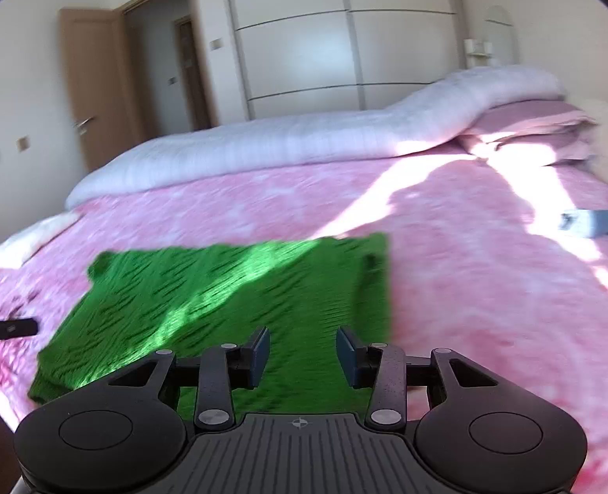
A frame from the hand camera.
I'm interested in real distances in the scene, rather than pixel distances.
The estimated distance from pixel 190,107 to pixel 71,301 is 238 cm.
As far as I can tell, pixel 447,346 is 22 cm from the camera.
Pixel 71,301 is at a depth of 35 cm.
